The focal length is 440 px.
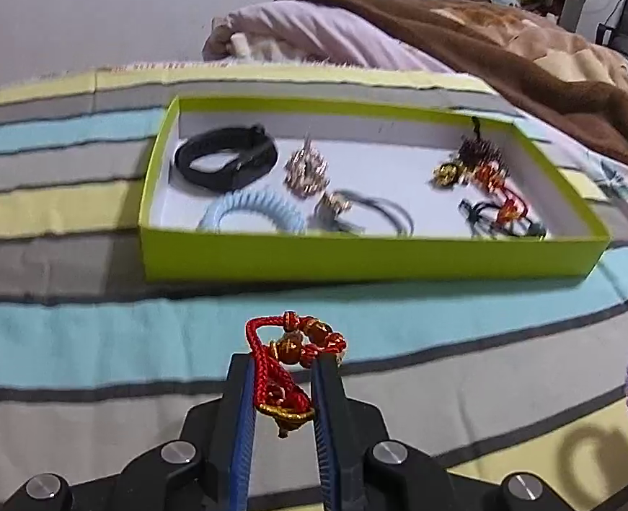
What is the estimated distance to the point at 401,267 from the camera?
225 millimetres

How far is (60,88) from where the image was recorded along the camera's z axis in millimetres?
361

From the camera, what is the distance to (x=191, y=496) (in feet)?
0.219

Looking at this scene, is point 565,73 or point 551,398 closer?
point 551,398

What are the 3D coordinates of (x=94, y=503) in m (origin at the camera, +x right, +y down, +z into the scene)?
(-0.037, 0.044, 0.062)

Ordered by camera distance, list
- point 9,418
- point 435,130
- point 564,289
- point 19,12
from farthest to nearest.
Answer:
point 19,12 > point 435,130 > point 564,289 > point 9,418

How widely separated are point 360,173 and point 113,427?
225 mm

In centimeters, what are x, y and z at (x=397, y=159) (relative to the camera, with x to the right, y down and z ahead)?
(6.4, -7.2, 32.5)

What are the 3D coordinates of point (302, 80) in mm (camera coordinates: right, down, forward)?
(-10, -173, 416)

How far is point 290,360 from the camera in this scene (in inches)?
5.19

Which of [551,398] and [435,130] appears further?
[435,130]

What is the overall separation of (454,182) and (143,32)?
1.230 m

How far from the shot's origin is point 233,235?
194 millimetres

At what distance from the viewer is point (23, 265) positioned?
0.658 ft

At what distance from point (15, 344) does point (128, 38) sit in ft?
4.165

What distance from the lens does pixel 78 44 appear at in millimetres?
1035

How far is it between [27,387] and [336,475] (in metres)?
0.152

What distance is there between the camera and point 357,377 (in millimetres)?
189

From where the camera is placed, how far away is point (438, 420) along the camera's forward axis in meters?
0.178

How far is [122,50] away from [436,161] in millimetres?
1192

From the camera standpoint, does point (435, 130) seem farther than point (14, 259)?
Yes

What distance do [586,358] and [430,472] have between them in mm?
198

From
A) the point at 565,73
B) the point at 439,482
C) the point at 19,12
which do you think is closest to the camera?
the point at 439,482
